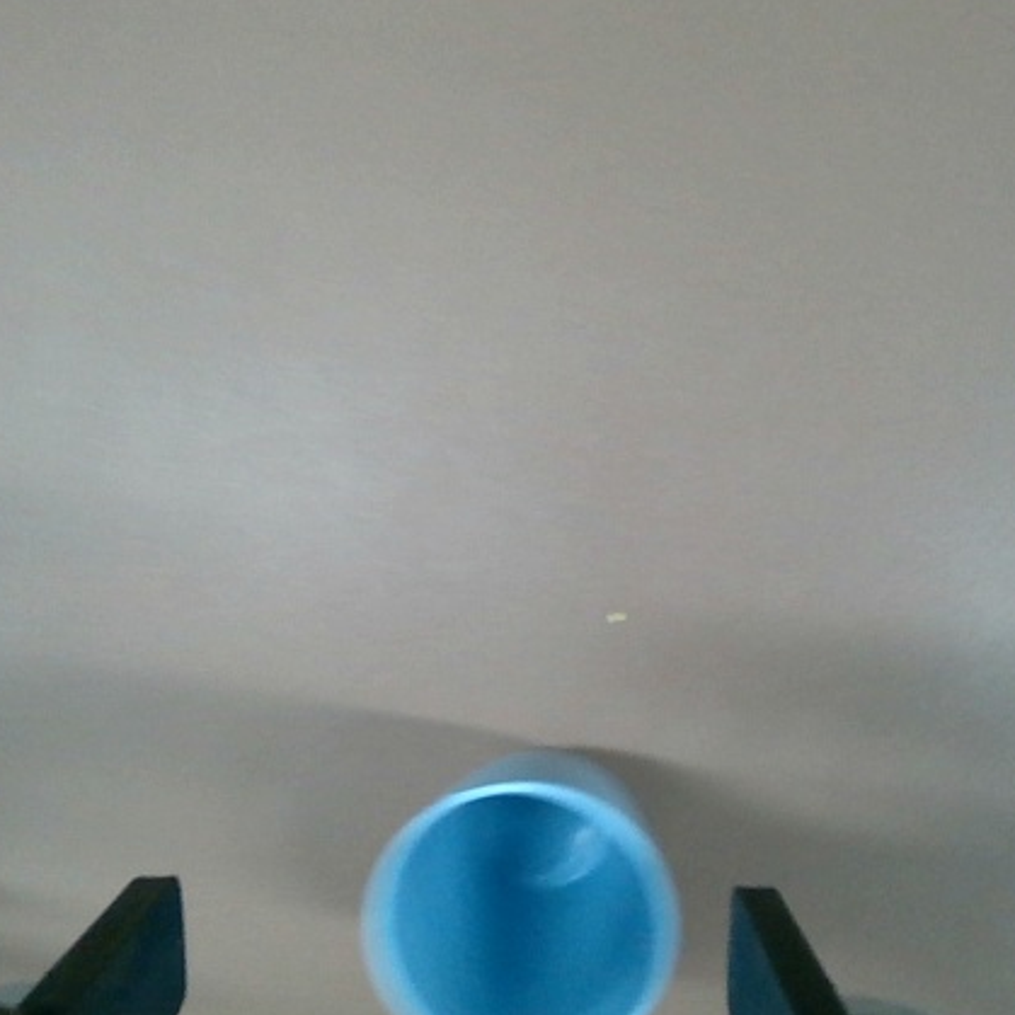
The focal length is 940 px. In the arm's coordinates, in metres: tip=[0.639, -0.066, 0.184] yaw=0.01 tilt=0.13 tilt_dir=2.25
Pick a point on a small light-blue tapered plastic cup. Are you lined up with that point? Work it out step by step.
Small light-blue tapered plastic cup: pixel (522, 919)
Spot straight below the gripper: (526, 771)
Error right in the image ≈ -0.003 m
Error up in the image ≈ -0.053 m
Image right, in the arm's axes = (cos(yaw), sin(yaw)) = (cos(0.01), sin(0.01)) = (1.000, 0.010)
Image up, in the arm's axes = (-sin(yaw), cos(yaw)) = (-0.010, 1.000)
Move = error right * image right + error up * image up = -0.003 * (1.000, 0.010) + (-0.053) * (-0.010, 1.000) = (-0.002, -0.053) m
New position = tip + move = (0.639, -0.066) + (-0.002, -0.053) = (0.637, -0.119) m
Distance to move = sqrt((-0.002)^2 + (-0.053)^2) = 0.053 m
Lined up (within 0.02 m)? 0.053 >= 0.02, so no
